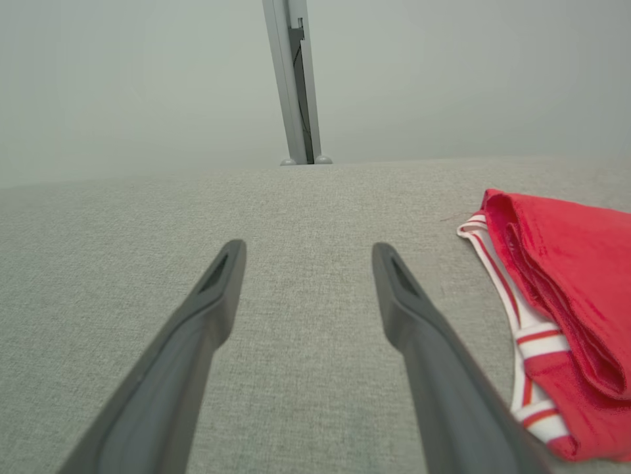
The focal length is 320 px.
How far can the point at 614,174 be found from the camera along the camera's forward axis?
309mm

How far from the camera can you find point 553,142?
607 millimetres

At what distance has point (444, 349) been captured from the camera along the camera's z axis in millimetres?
69

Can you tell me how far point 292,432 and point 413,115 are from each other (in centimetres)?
60.5

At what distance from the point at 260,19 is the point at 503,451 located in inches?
26.01

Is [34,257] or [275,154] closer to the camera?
[34,257]

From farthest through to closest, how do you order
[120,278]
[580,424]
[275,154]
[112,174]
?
[112,174], [275,154], [120,278], [580,424]

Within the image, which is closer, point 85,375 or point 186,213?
point 85,375

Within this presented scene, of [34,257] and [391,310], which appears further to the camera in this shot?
[34,257]

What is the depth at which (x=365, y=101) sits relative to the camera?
61.6 centimetres

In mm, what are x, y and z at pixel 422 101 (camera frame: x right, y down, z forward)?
(201, -255, 601)

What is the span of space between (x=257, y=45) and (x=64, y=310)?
0.537 meters

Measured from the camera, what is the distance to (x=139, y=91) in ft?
2.121

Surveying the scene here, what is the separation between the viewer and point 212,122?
0.669 meters

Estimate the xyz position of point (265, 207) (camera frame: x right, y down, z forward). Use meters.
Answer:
(-0.048, -0.029, 0.310)

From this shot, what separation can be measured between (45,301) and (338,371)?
22.9 cm

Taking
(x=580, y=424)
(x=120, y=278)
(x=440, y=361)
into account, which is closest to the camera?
(x=440, y=361)

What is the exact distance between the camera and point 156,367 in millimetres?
64

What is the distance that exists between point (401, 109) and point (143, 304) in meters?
0.568

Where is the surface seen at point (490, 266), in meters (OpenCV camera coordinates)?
(0.115, 0.019, 0.211)

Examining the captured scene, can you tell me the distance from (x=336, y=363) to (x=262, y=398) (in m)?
0.042

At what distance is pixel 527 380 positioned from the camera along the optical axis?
0.500ft

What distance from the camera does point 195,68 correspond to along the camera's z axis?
608 millimetres
